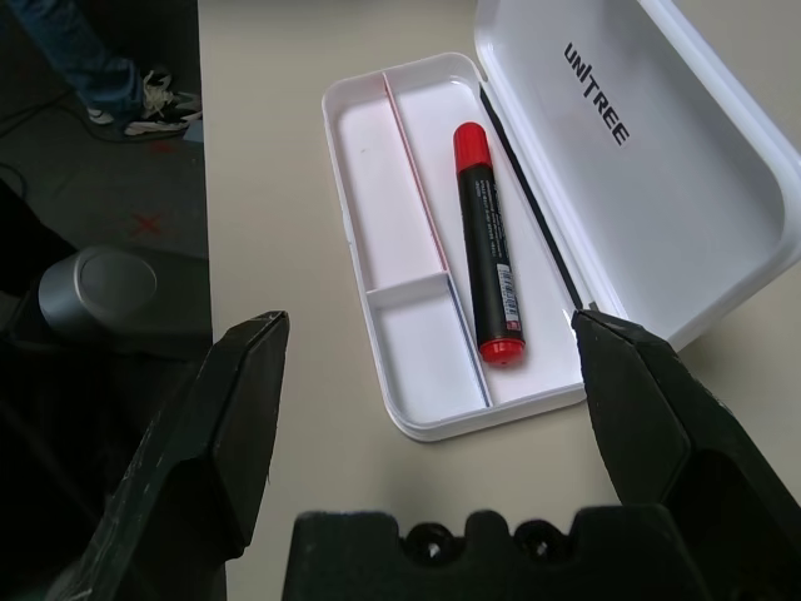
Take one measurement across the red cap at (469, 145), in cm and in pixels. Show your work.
True size ≈ 1.6 cm
Edges: (455, 148), (487, 142)
Size in the image = √((487 - 455)² + (148 - 142)²) = 33 px
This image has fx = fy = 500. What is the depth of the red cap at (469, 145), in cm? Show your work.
Distance from the camera = focal length · true size / size in the image = 500 · 1.6 / 33 = 24.2 cm
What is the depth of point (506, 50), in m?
0.24
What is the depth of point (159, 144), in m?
1.41
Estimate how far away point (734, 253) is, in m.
0.13
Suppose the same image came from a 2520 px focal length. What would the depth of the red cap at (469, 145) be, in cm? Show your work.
Distance from the camera = focal length · true size / size in the image = 2520 · 1.6 / 33 = 122.2 cm
